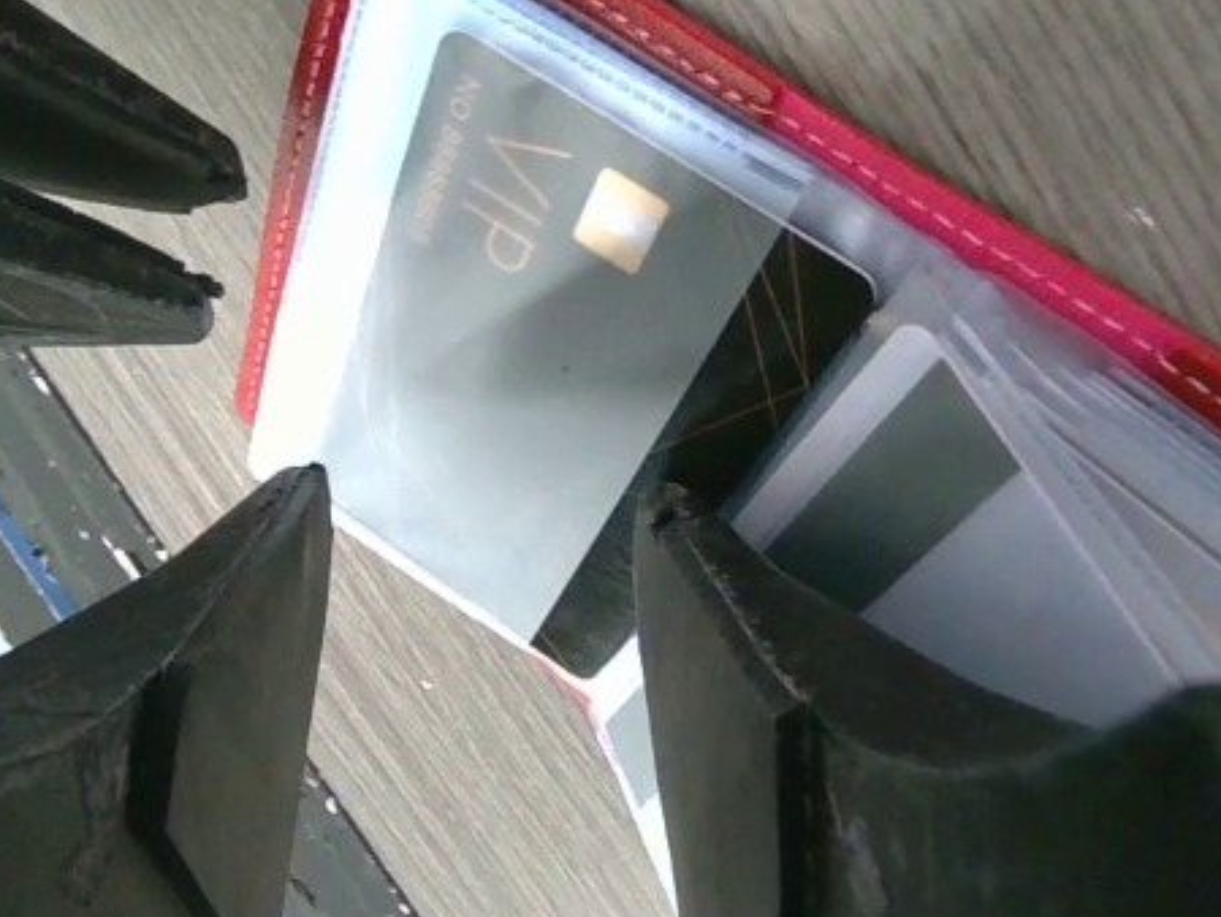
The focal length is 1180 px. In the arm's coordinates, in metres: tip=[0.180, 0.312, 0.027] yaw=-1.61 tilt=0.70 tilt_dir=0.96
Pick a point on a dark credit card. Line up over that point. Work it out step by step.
Dark credit card: at (606, 324)
Going straight down, the gripper lands at: (516, 469)
Gap right in the image ≈ 0.013 m
Gap up in the image ≈ 0.026 m
Image right, in the arm's axes = (cos(yaw), sin(yaw)) = (cos(-1.61), sin(-1.61)) = (-0.039, -0.999)
Image up, in the arm's axes = (-sin(yaw), cos(yaw)) = (0.999, -0.039)
Move = gap right × image right + gap up × image up = 0.013 × (-0.039, -0.999) + 0.026 × (0.999, -0.039) = (0.025, -0.014) m
New position = tip + move = (0.180, 0.312) + (0.025, -0.014) = (0.205, 0.298) m
Distance to move = √(0.025² + (-0.014)²) = 0.029 m
Lined up before moving (within 0.02 m)? 0.029 ≥ 0.02, so no
